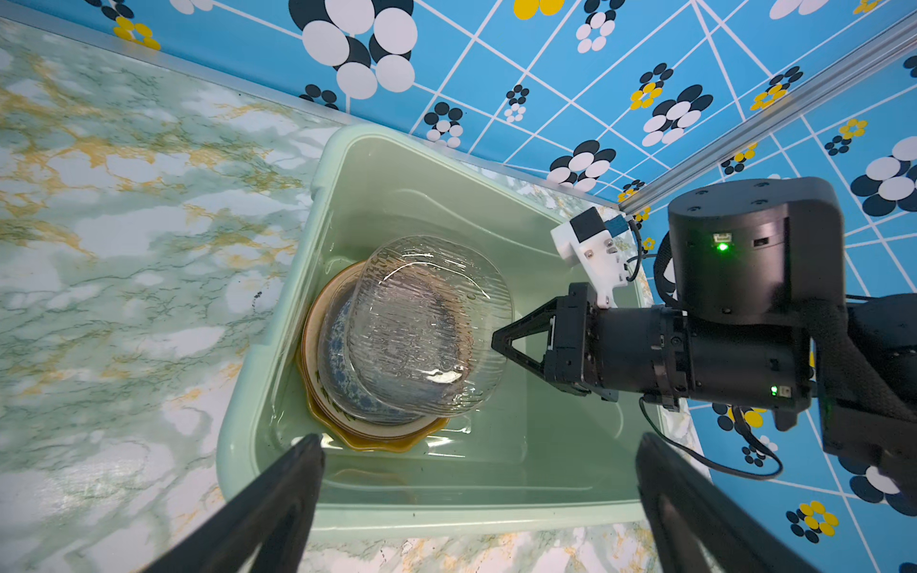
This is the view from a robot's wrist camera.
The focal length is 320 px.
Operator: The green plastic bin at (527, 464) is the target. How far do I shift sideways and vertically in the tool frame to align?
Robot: right 2.9 in / down 13.0 in
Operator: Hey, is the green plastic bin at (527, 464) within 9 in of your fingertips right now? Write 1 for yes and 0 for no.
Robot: 0
